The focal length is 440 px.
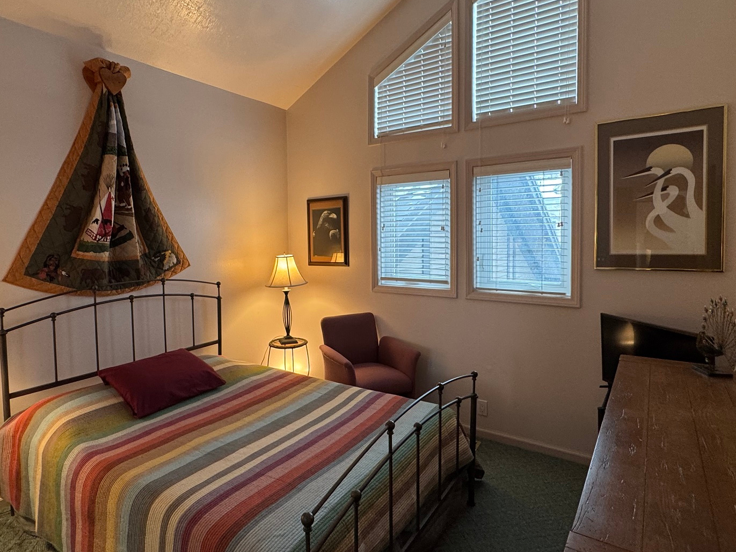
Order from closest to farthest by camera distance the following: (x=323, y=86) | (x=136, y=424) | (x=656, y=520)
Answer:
1. (x=656, y=520)
2. (x=136, y=424)
3. (x=323, y=86)

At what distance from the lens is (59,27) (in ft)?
8.07

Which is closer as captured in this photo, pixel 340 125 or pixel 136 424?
pixel 136 424

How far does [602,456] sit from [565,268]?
1.88m

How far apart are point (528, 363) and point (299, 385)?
1.66 metres

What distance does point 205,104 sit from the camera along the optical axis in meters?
3.45

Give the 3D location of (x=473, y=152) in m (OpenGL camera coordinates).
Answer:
(0.78, 0.94, -3.37)

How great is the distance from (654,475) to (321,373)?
313 centimetres

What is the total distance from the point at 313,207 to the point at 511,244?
1.83 metres

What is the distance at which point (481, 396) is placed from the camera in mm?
3505

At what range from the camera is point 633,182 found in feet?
9.45

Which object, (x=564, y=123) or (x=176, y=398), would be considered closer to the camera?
(x=176, y=398)

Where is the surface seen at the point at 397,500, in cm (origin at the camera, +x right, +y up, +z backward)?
(11, -96, -195)

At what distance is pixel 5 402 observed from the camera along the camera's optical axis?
2328mm

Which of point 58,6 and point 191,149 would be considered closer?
point 58,6

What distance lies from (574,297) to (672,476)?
72.2 inches

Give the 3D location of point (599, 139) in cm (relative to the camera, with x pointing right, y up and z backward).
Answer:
(147, 89, -293)

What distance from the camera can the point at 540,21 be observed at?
10.1 feet

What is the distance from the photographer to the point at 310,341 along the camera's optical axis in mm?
4333

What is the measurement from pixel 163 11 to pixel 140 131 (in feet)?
2.64

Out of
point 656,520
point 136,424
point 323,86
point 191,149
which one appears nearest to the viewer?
point 656,520

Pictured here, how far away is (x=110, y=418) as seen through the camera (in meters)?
2.25

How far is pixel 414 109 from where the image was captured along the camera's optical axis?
11.8 feet
